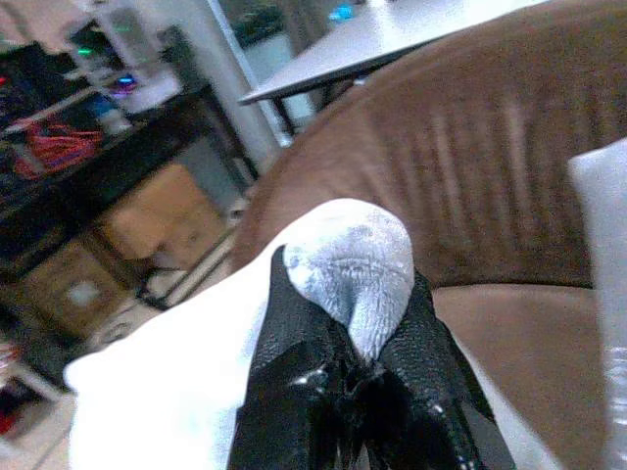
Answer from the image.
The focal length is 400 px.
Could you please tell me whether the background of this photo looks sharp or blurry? Blurry
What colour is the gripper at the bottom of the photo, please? Black
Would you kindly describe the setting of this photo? It is an indoor room with a padded seat, a table and cluttered shelving.
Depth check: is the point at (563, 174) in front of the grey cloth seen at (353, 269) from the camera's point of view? nope
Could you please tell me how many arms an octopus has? Eight
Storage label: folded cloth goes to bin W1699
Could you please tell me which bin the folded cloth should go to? Bin W1699
